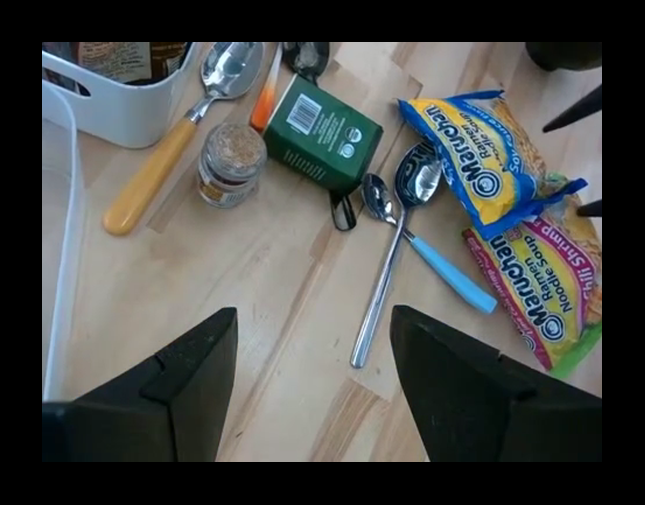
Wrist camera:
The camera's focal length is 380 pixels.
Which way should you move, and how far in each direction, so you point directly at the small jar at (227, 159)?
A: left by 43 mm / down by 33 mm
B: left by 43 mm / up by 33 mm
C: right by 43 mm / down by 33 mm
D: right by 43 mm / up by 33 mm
B
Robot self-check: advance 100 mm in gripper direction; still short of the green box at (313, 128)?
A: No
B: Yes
B
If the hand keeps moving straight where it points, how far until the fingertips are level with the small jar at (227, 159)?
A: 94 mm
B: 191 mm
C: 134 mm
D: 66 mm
C
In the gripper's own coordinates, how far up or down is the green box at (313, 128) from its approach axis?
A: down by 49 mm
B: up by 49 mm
B
